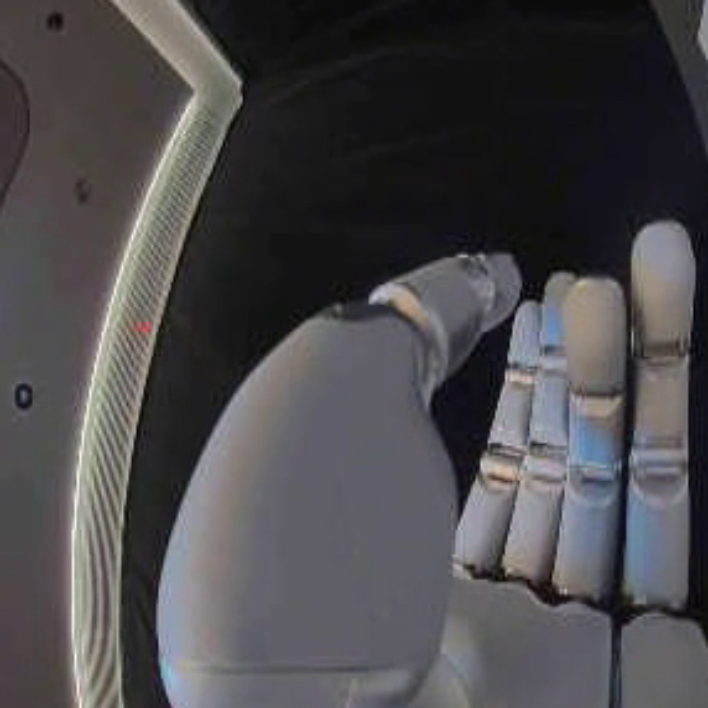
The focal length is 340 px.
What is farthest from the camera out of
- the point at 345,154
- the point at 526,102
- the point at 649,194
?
the point at 345,154

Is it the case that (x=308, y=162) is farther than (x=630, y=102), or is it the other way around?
(x=308, y=162)

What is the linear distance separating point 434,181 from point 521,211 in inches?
9.08

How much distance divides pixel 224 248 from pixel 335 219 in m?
0.59

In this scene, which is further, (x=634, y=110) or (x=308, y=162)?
(x=308, y=162)

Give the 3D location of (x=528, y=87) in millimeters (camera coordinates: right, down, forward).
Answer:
(393, -537, 657)

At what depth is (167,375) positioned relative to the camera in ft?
4.56

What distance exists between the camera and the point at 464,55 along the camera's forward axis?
0.80 m

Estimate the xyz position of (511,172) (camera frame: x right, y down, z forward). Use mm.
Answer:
(328, -328, 645)

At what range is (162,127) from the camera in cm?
155.6

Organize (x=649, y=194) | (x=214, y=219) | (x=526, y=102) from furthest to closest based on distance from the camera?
1. (x=214, y=219)
2. (x=526, y=102)
3. (x=649, y=194)

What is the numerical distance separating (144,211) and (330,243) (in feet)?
3.98

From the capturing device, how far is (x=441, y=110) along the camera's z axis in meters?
0.80

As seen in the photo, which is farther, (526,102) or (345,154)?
(345,154)

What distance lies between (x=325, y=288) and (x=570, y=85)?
74.2 centimetres

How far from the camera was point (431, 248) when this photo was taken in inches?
28.61

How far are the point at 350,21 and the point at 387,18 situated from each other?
192 millimetres

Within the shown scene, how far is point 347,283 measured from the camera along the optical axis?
0.86 meters

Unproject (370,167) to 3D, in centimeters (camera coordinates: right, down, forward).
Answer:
(3.2, -42.0, 90.5)

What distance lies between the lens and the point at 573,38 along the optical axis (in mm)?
603

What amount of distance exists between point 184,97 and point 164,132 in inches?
7.55

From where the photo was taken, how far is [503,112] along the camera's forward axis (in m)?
0.69

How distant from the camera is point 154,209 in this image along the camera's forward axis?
154.5 centimetres
